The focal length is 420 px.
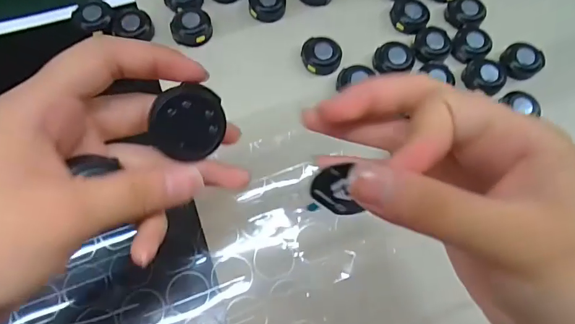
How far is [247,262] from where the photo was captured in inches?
10.66

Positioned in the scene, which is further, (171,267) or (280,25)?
(280,25)

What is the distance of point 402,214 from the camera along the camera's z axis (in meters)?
0.125

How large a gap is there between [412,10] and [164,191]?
267mm

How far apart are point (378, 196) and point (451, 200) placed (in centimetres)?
2.1

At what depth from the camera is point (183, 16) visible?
0.316 meters

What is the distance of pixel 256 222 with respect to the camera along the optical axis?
0.916 feet

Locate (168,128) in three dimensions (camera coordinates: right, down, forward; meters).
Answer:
(-0.046, -0.013, 0.160)

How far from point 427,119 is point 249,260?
0.170 metres

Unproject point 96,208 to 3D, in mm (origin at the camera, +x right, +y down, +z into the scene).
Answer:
(-63, 15, 138)

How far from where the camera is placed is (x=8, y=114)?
13.3 cm

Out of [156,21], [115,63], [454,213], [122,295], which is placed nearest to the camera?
[454,213]

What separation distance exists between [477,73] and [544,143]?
207mm

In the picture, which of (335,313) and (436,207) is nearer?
(436,207)

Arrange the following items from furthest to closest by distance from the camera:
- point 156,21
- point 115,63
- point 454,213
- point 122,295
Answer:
point 156,21, point 122,295, point 115,63, point 454,213

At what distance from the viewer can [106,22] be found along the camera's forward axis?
317 mm

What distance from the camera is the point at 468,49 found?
0.326 metres

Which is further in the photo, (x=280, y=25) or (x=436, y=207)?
(x=280, y=25)

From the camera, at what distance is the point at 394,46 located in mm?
321

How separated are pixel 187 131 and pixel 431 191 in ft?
0.308

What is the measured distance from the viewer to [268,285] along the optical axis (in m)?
0.267

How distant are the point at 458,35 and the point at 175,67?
0.259 meters

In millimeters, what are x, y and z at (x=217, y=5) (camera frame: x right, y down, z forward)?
(-57, -127, 336)
